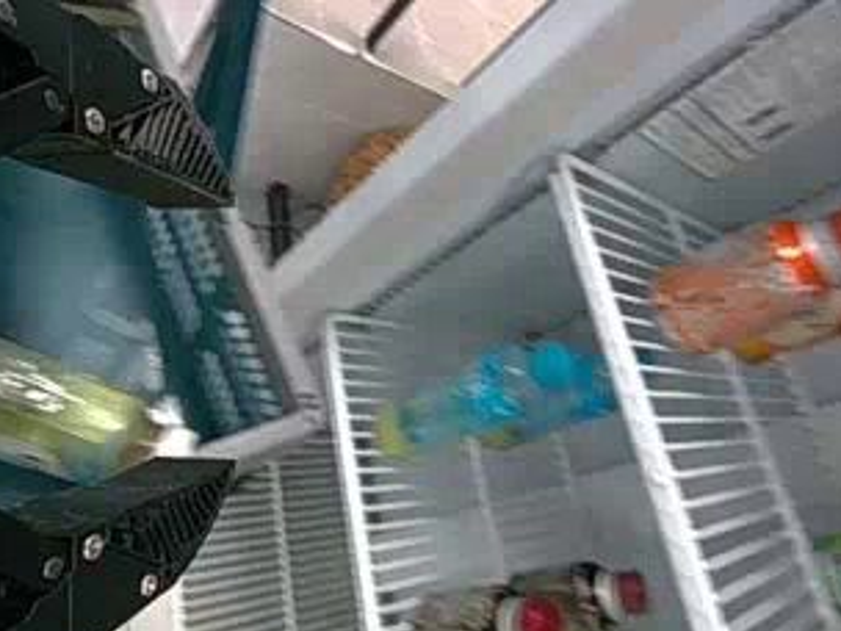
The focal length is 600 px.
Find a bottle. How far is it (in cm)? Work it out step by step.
Position in the image: (756, 275)
Edges: (746, 230), (790, 313)
Size in pixels = sqrt((790 - 746)^2 + (313 - 230)^2) = 94 px
Actual size ≈ 5.7 cm
Distance from the camera = focal length * actual size / size in pixels = 600 * 5.7 / 94 = 36.4 cm
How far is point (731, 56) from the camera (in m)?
0.375
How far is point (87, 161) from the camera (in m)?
0.135
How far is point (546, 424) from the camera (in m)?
0.592
